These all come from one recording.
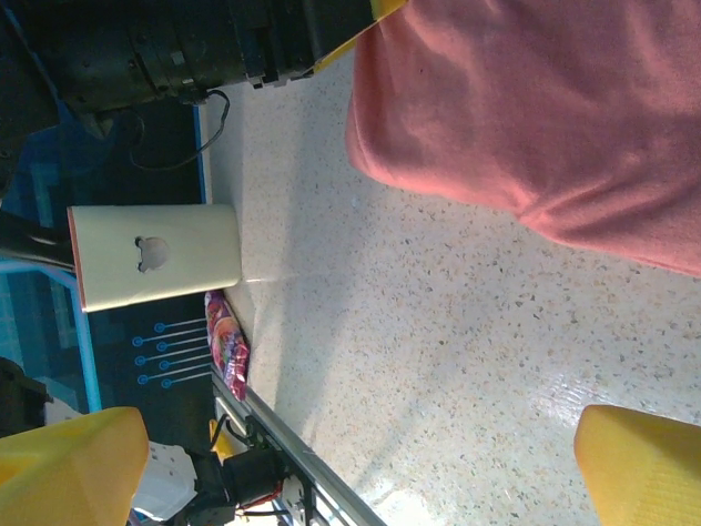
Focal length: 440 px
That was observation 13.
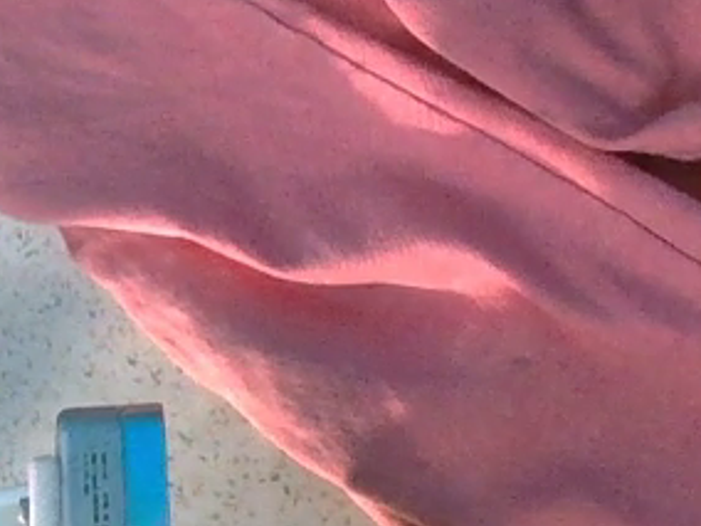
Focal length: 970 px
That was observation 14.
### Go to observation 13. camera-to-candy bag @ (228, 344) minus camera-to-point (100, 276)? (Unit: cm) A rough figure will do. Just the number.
11

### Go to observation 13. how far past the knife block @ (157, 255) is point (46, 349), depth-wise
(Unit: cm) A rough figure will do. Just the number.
14

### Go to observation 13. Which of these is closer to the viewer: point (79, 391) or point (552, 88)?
point (552, 88)

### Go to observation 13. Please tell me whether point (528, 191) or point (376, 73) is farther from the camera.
point (376, 73)

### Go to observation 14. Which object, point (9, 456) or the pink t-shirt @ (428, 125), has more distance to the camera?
point (9, 456)

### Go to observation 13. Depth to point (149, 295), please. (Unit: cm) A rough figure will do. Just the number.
56

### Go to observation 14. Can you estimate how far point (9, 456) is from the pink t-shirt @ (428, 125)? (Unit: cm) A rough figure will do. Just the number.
20

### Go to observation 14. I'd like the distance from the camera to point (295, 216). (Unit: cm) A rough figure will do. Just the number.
28

